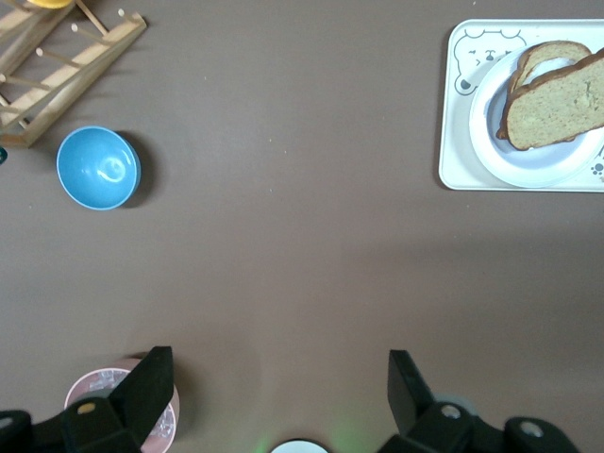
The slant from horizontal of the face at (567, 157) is 3 degrees.
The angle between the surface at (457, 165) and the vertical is 88 degrees.
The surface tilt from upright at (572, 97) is 63 degrees.
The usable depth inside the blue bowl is 3.4 centimeters.
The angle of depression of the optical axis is 80 degrees.
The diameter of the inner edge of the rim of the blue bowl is 12.3 centimeters.
